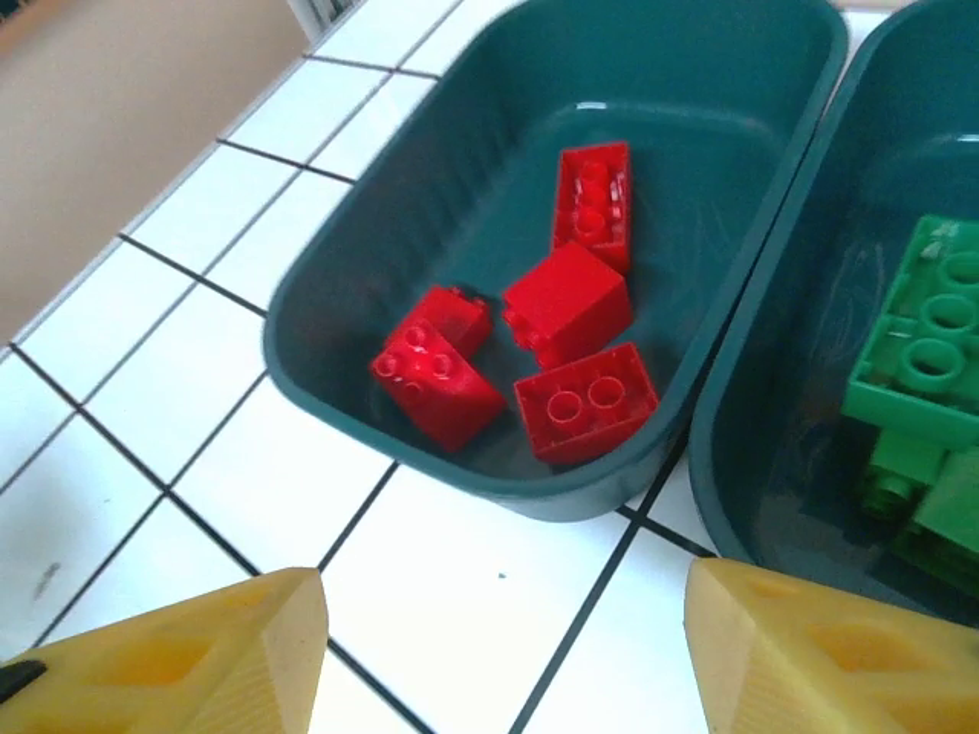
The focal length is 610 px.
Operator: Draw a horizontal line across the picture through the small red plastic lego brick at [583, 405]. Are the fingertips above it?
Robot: no
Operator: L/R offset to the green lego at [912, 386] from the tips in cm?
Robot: 11.1 to the right
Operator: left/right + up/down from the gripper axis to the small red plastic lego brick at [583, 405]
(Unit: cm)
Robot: 3.2 to the right, 3.7 down
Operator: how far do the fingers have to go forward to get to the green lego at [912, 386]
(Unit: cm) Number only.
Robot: 7.5
